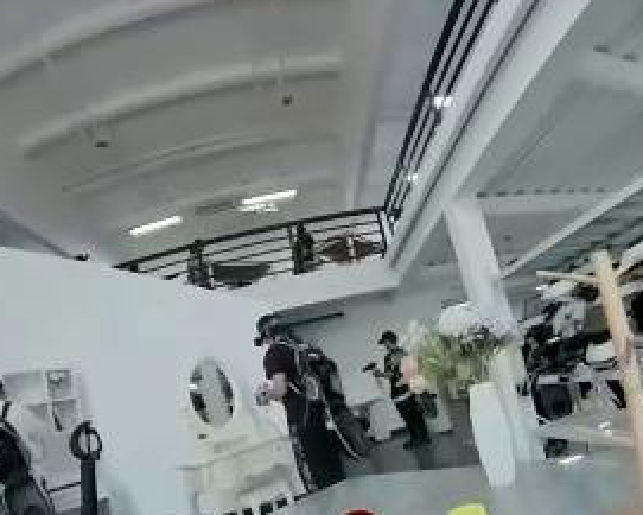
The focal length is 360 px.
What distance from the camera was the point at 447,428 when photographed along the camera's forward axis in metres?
5.176

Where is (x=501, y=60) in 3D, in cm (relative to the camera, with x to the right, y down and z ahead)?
(98.7, -124.3, 199.3)

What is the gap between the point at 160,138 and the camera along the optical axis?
21.927 ft

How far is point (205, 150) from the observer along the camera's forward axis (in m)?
7.291

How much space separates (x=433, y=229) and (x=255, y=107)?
440.6 centimetres

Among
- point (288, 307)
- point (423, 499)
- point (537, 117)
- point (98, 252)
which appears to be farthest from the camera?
point (98, 252)

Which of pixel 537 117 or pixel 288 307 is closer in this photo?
pixel 537 117

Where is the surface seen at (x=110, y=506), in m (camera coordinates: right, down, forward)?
(-2.158, 2.141, 2.748)

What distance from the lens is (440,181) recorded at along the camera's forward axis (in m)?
3.222

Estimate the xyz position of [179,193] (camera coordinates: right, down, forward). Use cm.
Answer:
(-310.3, -147.5, 824.0)

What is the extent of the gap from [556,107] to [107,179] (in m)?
7.481

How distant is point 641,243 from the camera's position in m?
1.277

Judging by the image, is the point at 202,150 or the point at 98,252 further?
the point at 98,252

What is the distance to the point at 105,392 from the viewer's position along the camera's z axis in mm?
3388

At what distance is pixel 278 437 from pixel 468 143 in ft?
9.007

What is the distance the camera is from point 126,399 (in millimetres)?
3380

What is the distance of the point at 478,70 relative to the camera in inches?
83.38

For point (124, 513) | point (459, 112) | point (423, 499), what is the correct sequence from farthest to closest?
point (124, 513), point (459, 112), point (423, 499)

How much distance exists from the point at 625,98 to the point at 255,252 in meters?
5.181

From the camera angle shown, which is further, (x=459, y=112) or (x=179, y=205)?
(x=179, y=205)

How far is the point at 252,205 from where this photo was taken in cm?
869.7

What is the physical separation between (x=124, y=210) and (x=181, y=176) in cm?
160.9

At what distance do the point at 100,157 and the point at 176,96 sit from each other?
187.9 cm
